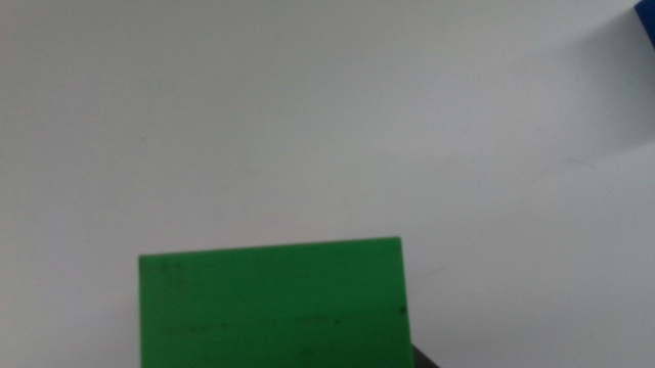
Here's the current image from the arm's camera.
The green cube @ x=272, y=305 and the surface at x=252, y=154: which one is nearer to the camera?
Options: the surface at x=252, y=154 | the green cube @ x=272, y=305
the green cube @ x=272, y=305
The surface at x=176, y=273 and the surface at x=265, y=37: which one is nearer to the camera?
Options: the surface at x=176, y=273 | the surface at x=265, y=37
the surface at x=176, y=273
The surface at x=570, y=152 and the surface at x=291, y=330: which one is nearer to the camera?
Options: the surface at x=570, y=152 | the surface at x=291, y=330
the surface at x=291, y=330
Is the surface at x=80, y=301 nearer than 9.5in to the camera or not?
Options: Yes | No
Yes
